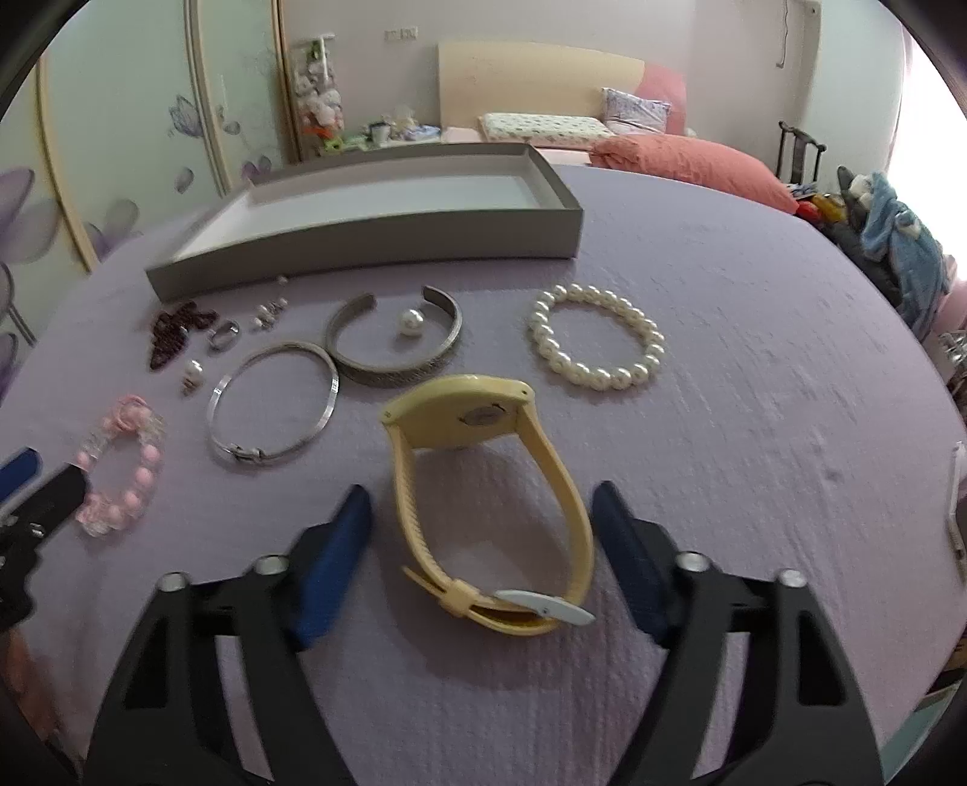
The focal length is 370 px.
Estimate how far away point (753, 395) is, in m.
0.153
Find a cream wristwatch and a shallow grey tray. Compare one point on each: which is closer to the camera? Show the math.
Cream wristwatch: at (461, 410), depth ≈ 11.0 cm
Shallow grey tray: at (417, 203), depth ≈ 28.6 cm
Depths: 11.0 < 28.6
Closer to the camera: cream wristwatch
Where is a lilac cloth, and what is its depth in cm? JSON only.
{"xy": [793, 432], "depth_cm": 13.7}
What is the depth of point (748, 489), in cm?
12.1
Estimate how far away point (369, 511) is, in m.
0.113
